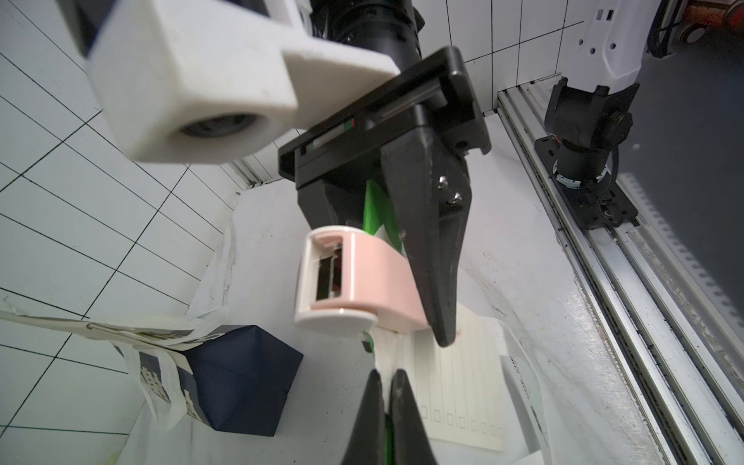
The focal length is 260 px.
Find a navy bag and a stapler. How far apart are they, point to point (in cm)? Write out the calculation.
Navy bag: pixel (241, 374), depth ≈ 29.3 cm
Stapler: pixel (353, 278), depth ≈ 8.4 cm
Offset across the image ≈ 20.3 cm
Depth offset = 29.3 - 8.4 = 20.9 cm
Straight-line distance = √(offset across the image² + depth offset²) = √(20.3² + 20.9²) = 29.1 cm
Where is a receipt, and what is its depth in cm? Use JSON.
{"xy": [458, 382], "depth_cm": 13.5}
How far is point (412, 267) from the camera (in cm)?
10.7
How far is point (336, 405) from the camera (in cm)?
33.9
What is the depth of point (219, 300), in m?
0.515
